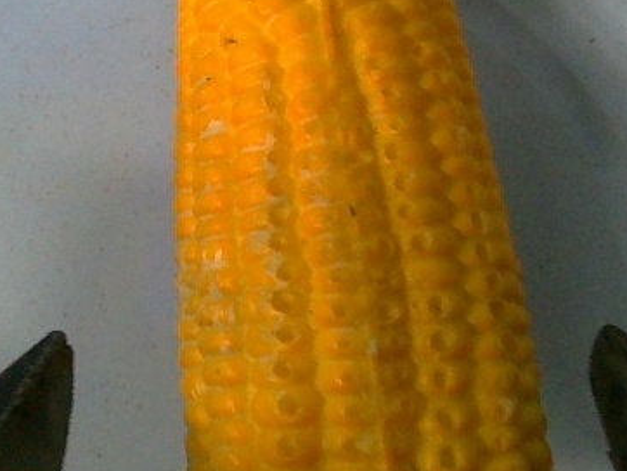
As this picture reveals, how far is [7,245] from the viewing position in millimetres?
125

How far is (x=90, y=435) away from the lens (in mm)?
122

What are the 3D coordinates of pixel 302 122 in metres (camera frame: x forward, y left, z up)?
(0.088, 0.002, 0.015)

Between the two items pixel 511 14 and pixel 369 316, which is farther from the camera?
pixel 511 14

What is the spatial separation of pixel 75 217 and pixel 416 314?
2.83 inches

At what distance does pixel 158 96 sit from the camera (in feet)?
0.431

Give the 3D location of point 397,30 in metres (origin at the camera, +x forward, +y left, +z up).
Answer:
(0.095, -0.012, 0.029)

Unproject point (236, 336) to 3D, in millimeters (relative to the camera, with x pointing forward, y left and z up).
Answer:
(85, 10, -12)

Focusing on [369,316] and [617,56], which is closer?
[369,316]

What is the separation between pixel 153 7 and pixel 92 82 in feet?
0.063

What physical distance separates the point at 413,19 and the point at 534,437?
58 millimetres

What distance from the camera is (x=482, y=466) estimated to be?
0.273ft

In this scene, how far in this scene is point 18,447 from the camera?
3.17 inches

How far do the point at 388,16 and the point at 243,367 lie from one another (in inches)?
2.03

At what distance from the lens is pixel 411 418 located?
82 mm

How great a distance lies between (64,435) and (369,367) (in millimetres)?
45

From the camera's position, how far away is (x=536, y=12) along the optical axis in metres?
0.135

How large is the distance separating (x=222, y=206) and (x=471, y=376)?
0.037m

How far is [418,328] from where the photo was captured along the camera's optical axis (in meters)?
0.084

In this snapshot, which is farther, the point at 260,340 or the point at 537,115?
the point at 537,115

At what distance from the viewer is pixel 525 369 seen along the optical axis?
0.091 metres
